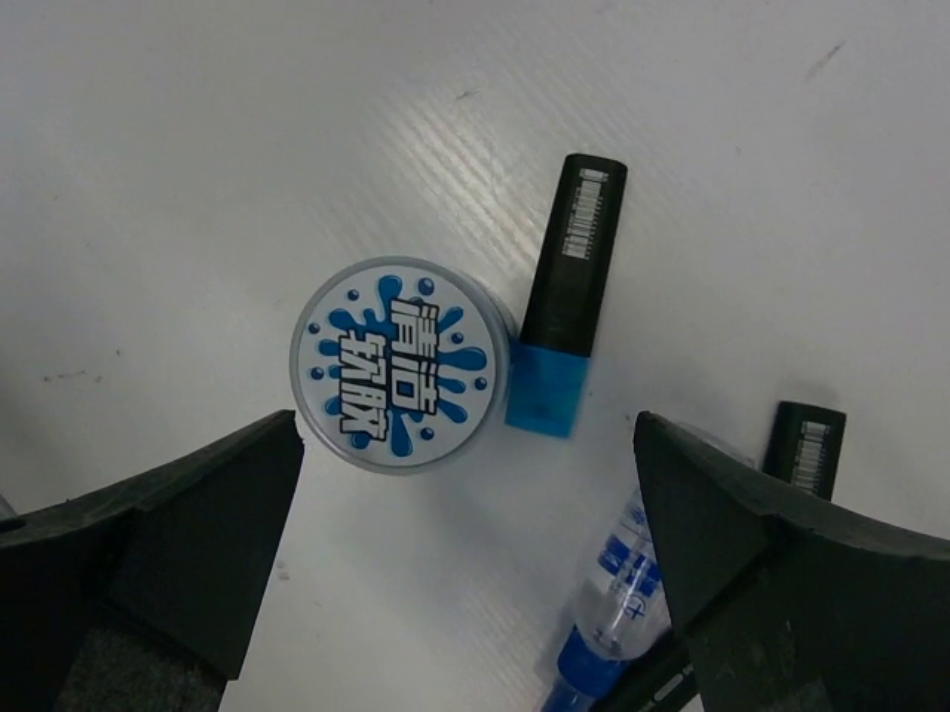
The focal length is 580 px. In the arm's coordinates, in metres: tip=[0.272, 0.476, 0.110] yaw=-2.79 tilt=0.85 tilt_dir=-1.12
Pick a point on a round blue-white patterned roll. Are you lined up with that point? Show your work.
Round blue-white patterned roll: pixel (401, 349)
Spot straight below the gripper: (473, 418)
Offset right in the picture ≈ -0.020 m
Offset up in the picture ≈ 0.019 m
Picture right, in the arm's axes = (cos(yaw), sin(yaw)) = (cos(-2.79), sin(-2.79)) = (-0.939, -0.344)
Picture up, in the arm's axes = (-sin(yaw), cos(yaw)) = (0.344, -0.939)
Move = offset right · picture right + offset up · picture up = -0.020 · (-0.939, -0.344) + 0.019 · (0.344, -0.939) = (0.025, -0.011) m
Target = tip + move = (0.272, 0.476) + (0.025, -0.011) = (0.297, 0.465) m
Length of the move = √(0.025² + (-0.011)²) = 0.027 m
Lined up (within 0.02 m)? 0.027 ≥ 0.02, so no
